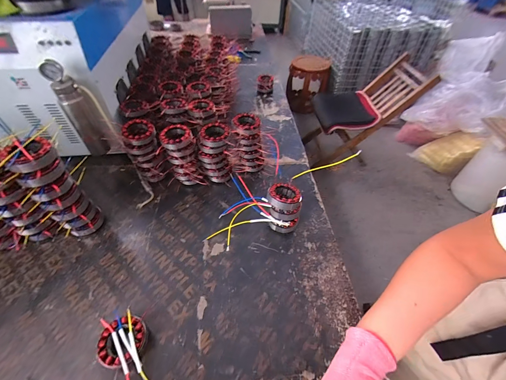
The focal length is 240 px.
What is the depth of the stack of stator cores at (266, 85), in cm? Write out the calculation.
Edge pixels: (265, 74), (265, 93)
True size: about 10.2 cm
Size in pixels = 93 - 74 = 19 px
Distance from the camera = focal length * true size / size in pixels = 240 * 10.2 / 19 = 128.8 cm
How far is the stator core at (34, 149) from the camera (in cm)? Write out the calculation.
Edge pixels: (11, 171), (51, 143)
True size: about 10.3 cm
Size in pixels = sqrt((51 - 11)^2 + (171 - 143)^2) = 49 px
Distance from the camera = focal length * true size / size in pixels = 240 * 10.3 / 49 = 50.4 cm
